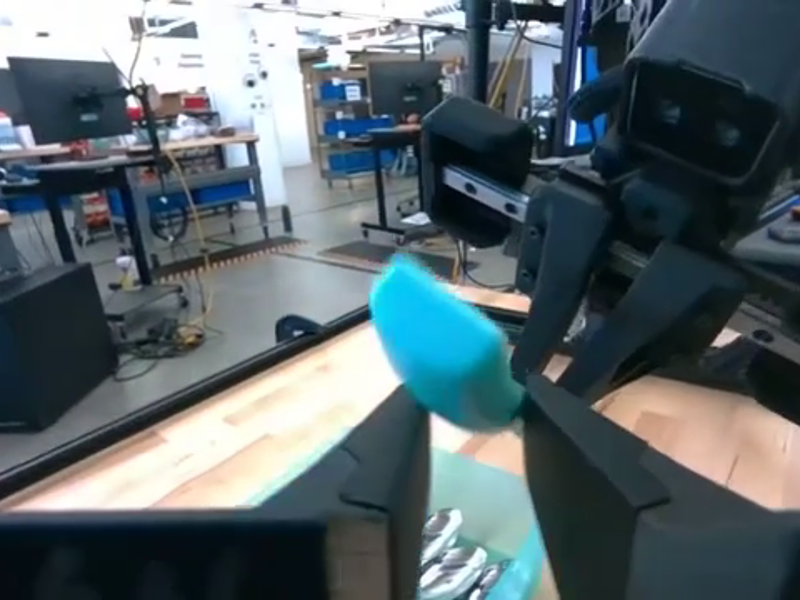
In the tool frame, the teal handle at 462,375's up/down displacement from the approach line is 1.6 centimeters up.
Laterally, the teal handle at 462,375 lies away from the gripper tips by 0.4 centimeters to the left.
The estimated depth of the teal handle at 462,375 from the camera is 8.5 centimeters.
